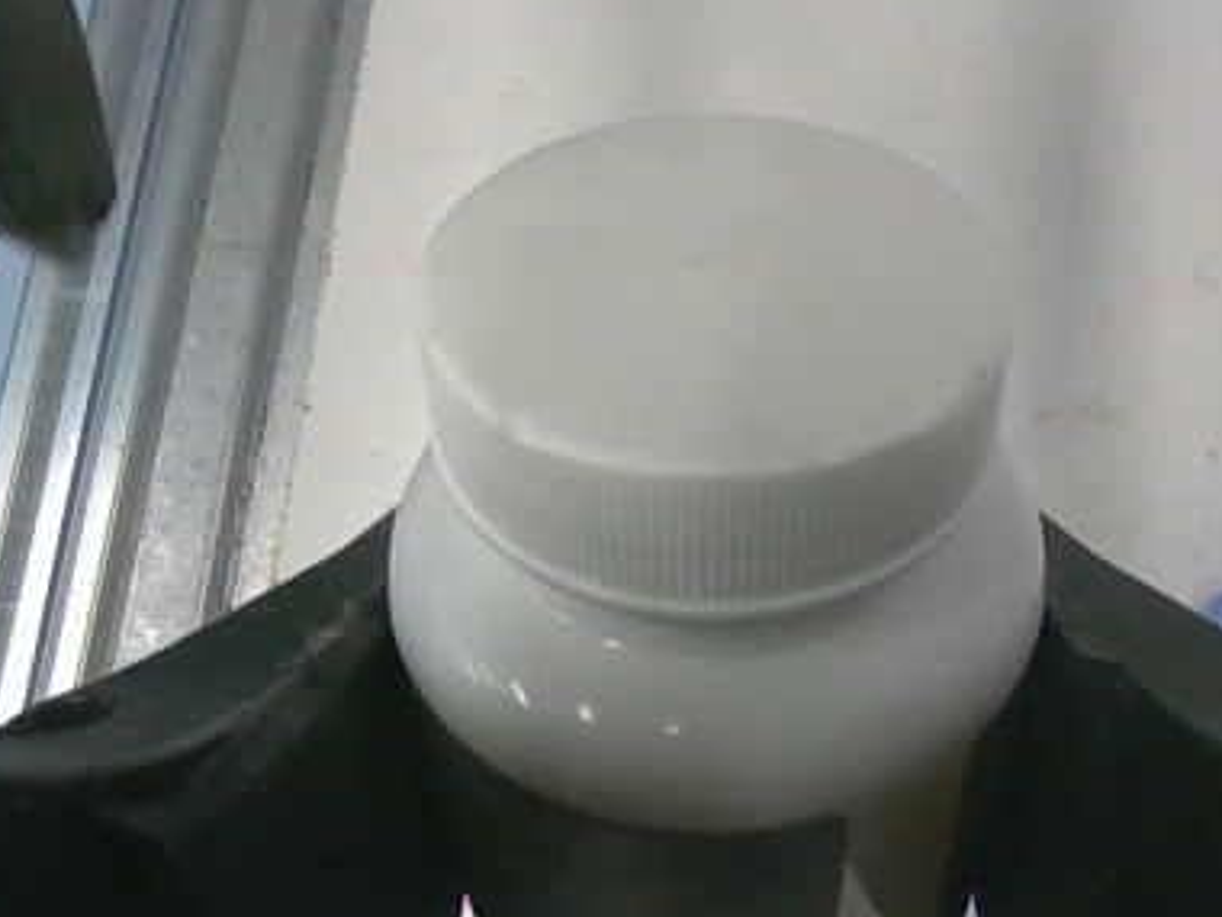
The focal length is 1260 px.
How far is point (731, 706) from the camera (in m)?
0.078
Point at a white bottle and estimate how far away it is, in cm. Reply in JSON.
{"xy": [718, 587], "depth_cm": 7.2}
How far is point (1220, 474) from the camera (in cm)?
29.3
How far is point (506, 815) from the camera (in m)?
0.088
